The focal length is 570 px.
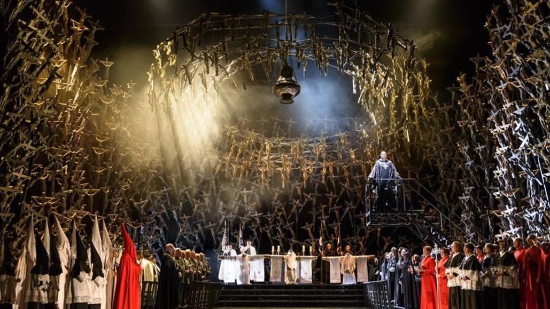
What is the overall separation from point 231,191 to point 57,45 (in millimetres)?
12458

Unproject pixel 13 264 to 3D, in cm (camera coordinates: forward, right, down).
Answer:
(843, -382, 161)

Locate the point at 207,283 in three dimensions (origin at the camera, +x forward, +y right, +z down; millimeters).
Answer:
(13397, -1575, 3029)

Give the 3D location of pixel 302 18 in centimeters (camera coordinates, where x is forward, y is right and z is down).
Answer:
(1057, 51, -255)

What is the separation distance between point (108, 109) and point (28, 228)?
6464 mm

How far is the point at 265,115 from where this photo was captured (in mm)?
22171

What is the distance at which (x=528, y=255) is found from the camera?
9397 mm

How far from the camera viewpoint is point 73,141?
12284mm

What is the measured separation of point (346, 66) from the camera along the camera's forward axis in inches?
717

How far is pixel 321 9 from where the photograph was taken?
15574 mm

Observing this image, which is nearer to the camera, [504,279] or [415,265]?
[504,279]

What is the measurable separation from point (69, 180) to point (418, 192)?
1021cm

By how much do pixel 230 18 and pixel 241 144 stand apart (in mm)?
10483

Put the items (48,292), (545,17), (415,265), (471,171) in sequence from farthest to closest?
(471,171)
(415,265)
(545,17)
(48,292)

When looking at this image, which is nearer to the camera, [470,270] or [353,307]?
[470,270]

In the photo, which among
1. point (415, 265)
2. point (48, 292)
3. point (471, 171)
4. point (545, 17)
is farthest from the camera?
point (471, 171)

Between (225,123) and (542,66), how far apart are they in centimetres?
1293

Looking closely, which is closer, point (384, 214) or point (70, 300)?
point (70, 300)

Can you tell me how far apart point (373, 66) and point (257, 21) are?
22.7 feet

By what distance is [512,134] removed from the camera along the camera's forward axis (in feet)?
40.1

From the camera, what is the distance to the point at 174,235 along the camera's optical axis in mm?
21588

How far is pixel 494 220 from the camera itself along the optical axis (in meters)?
15.4

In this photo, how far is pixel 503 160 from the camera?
12719 millimetres
